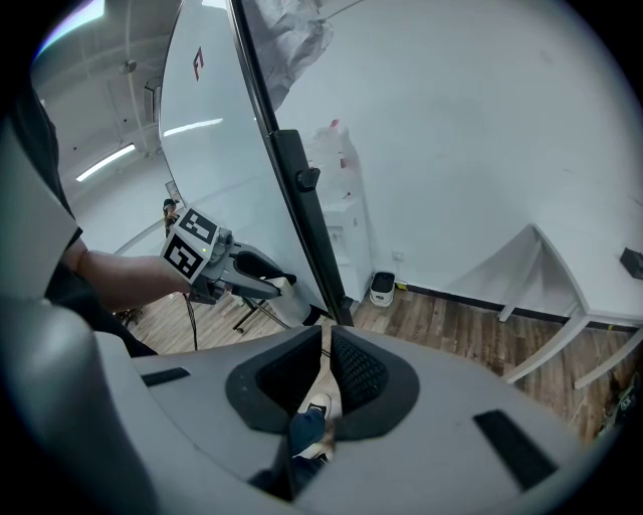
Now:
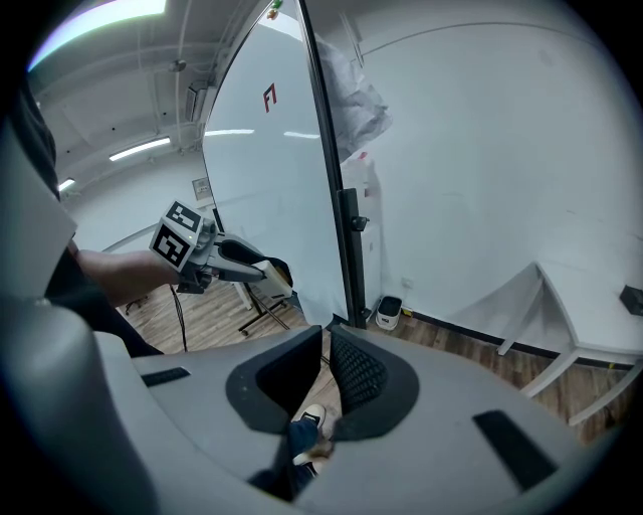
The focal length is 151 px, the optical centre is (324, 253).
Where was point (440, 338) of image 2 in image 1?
[438, 309]
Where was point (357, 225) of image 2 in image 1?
[304, 181]
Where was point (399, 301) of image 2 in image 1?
[392, 276]
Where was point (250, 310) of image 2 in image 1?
[242, 306]
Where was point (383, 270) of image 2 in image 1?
[371, 245]
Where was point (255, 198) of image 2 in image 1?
[206, 183]
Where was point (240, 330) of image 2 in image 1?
[235, 328]
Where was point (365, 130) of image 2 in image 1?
[300, 54]
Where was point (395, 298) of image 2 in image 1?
[387, 273]
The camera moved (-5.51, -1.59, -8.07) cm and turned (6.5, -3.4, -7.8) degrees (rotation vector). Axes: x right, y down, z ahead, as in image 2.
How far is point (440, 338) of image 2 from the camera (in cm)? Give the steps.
Match in image 1: (438, 309)
Lens distortion: too large to triangulate
Depth by eye ≈ 97.7 cm
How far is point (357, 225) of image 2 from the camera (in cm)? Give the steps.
Match in image 1: (304, 181)
Lens distortion: small
With the camera's turn undone = (304, 181) rotated by (-6.5, 3.4, 7.8) degrees = (322, 200)
Shift in x = 322 - 357 = -35 px
Pixels from centre = 322 - 324 = -2 px
Depth = (focal length · move right - pixels from centre · move ahead) / shift = (151 · (-5.51) - (-2) · (-8.07)) / (-35) = (-832.01 - 16.14) / (-35) = -848.15 / (-35) = 24.2 cm
